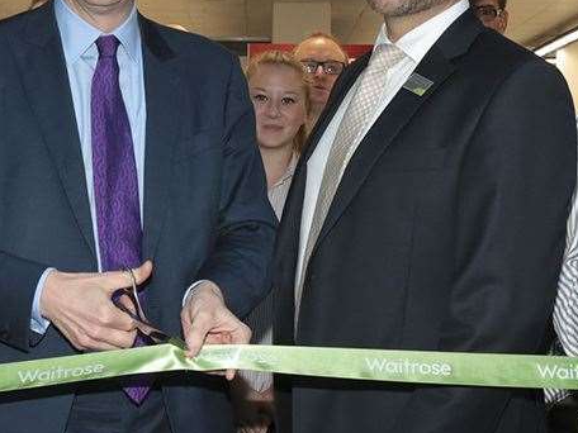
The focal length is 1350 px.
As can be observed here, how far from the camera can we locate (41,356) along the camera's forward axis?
2.40m

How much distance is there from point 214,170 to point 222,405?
44cm

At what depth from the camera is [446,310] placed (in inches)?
93.1

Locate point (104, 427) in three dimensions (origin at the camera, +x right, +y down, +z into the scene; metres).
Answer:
(-0.32, 0.37, 2.36)

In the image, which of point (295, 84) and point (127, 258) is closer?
point (127, 258)

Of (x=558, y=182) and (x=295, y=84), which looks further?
(x=295, y=84)

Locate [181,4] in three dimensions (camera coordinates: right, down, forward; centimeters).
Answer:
(-140, -277, 1765)

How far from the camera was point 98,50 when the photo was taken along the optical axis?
2.50 meters

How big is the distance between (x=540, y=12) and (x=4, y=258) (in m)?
16.5

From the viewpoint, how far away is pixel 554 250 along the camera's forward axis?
2.39 meters

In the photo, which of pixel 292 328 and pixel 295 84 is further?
pixel 295 84

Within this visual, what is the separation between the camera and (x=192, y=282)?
2.45m

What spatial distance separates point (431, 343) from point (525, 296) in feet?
0.60

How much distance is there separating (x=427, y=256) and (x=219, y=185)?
426 millimetres

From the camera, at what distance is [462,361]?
227cm

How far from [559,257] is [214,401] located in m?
0.68

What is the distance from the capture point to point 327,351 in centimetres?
226

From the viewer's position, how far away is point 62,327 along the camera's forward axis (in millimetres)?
2204

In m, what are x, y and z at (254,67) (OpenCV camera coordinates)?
(-0.12, -0.50, 4.54)

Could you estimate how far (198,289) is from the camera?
2.34 meters

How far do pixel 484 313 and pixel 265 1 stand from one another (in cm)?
1561
